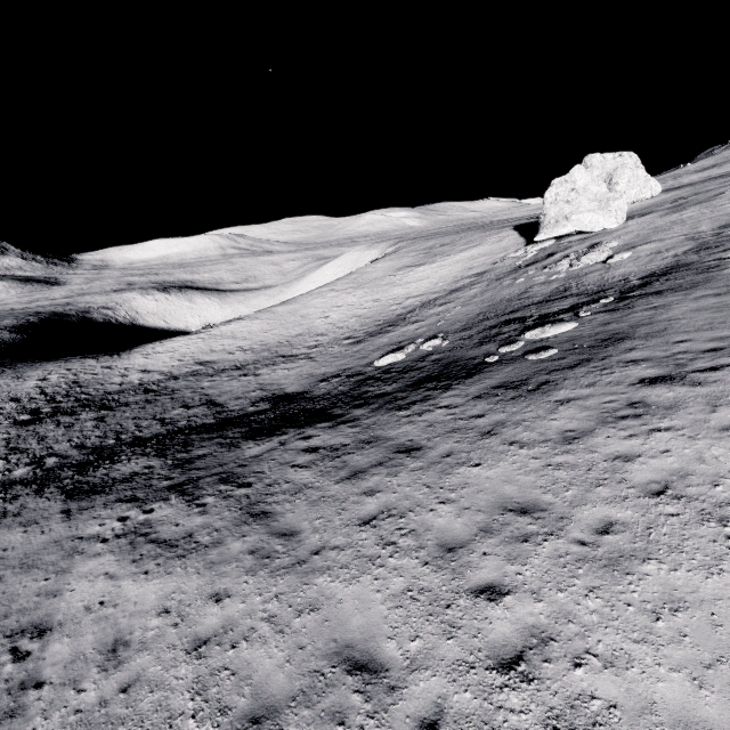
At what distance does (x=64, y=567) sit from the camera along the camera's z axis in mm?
11273

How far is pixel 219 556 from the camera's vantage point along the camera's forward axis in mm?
9539

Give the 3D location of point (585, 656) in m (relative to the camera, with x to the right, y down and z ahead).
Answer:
(3.05, 4.03, 5.05)

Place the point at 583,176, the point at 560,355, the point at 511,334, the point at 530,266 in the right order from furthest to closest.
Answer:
the point at 583,176, the point at 530,266, the point at 511,334, the point at 560,355

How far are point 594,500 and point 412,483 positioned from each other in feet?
13.4

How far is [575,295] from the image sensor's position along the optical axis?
19.6m

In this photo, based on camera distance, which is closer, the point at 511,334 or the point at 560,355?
the point at 560,355

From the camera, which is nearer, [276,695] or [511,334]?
[276,695]

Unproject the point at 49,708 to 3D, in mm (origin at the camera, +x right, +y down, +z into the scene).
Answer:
(-6099, 6651, 7059)

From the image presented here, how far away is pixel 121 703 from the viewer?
669cm

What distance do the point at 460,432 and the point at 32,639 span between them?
1206 cm

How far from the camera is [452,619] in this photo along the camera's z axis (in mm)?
6098

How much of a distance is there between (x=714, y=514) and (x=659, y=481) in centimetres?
95

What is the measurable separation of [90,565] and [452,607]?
11026 millimetres

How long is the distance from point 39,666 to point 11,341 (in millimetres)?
85810

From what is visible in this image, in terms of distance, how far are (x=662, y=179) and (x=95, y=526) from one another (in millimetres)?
84835

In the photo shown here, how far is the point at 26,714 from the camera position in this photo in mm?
7105

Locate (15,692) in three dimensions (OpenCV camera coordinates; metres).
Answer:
(-7.30, 6.84, 7.62)

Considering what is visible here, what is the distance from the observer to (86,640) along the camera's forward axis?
27.3 ft

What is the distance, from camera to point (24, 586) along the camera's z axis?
35.5 feet

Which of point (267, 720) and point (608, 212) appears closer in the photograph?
point (267, 720)

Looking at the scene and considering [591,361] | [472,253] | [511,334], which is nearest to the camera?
[591,361]

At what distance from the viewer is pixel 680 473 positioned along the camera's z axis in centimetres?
699
